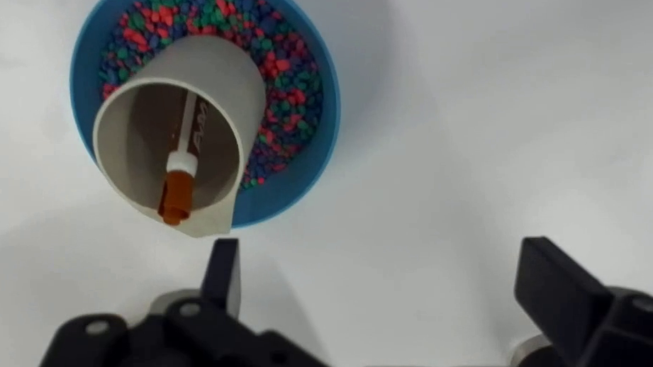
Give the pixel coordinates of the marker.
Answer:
(179,186)

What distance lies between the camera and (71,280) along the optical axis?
47.4cm

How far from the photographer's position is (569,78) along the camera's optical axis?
387 mm

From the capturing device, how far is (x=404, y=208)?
435mm

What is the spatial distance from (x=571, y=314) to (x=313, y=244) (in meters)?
0.324

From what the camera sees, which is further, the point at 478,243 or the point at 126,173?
the point at 478,243

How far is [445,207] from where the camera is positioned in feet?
1.423

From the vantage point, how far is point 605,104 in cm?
39.6

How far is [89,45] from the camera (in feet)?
1.066

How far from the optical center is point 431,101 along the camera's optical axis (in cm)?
39.5

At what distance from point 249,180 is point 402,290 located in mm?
183

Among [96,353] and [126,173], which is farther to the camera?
[126,173]

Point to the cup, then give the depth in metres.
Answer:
(235, 80), 0.284 metres

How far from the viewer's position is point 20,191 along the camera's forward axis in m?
0.434

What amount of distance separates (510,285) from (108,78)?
367 mm

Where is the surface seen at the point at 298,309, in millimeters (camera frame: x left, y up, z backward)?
(27, -118, -483)

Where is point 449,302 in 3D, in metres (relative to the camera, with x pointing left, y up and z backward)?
(-0.109, -0.107, -0.476)

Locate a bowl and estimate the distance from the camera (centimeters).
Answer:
(330, 108), 33.6 centimeters

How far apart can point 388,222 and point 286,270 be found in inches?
4.00

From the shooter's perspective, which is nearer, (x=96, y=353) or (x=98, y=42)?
(x=96, y=353)
